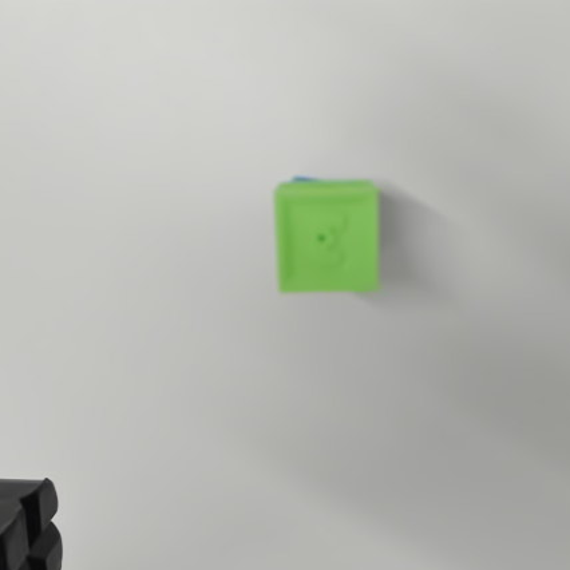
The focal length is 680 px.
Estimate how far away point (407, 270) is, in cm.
47.0
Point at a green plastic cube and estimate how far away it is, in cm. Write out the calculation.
Location: (325, 217)
Endpoints: (277, 236), (377, 236)
Apparent size = 377 − 277 = 100 px
Real size ≈ 5.4 cm
Depth = focal length × real size ÷ apparent size = 680 × 5.4 ÷ 100 = 36.7 cm
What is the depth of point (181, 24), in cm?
42.6
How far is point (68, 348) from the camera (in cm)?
48.4
